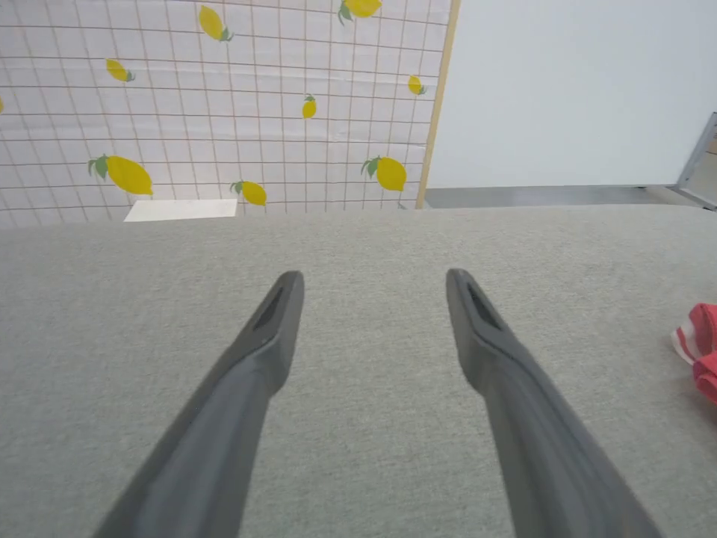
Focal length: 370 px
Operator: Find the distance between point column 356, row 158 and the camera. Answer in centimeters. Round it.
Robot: 86 centimeters.
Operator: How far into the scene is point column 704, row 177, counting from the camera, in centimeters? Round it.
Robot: 168 centimeters.
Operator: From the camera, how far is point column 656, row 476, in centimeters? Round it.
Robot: 18 centimeters.
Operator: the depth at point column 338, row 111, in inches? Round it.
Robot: 31 inches.
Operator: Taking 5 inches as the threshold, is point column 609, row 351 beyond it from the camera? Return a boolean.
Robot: True
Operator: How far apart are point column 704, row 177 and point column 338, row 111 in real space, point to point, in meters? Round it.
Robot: 1.94 meters.
